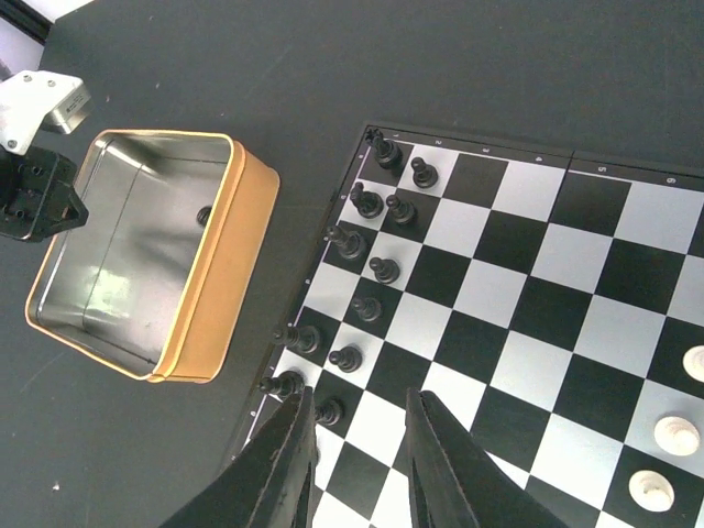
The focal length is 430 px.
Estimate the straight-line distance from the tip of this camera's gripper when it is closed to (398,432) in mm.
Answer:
158

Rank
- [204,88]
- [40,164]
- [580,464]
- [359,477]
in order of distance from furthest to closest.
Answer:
[204,88]
[40,164]
[359,477]
[580,464]

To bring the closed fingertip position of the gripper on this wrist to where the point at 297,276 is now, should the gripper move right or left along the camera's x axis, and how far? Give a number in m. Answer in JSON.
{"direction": "left", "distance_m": 0.039}

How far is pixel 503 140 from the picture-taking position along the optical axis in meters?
0.261

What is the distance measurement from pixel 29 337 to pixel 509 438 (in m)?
0.478

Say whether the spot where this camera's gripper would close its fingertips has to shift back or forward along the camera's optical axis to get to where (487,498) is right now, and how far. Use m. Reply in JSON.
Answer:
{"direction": "back", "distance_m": 0.042}

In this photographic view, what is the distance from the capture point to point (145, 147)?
0.390 metres

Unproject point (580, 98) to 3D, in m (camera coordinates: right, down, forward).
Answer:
(0.143, -0.102, 0.261)

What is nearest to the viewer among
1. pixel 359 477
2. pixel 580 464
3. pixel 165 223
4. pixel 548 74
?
pixel 580 464

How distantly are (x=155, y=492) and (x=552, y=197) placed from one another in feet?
1.123

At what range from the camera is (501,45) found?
0.968 feet

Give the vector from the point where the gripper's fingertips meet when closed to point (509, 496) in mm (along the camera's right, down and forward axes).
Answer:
(18, -4, -41)

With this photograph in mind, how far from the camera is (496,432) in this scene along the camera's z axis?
8.58 inches

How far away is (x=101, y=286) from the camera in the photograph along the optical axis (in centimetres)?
40.9

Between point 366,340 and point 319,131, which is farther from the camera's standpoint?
point 319,131

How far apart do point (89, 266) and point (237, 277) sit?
0.182m

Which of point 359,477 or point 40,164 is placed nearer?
point 359,477

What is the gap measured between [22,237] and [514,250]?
0.316m

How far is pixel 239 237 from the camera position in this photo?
31.6 cm

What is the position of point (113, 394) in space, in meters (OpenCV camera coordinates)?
(-0.202, 0.111, 0.369)

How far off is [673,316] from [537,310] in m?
0.059

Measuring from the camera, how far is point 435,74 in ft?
1.024

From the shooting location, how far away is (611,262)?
21.6 cm

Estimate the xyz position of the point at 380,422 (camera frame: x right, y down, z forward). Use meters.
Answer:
(0.019, 0.090, 0.245)

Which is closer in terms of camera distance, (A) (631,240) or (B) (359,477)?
(A) (631,240)

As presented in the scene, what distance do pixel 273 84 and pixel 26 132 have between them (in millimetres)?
193

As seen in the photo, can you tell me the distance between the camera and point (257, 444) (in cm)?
6.9
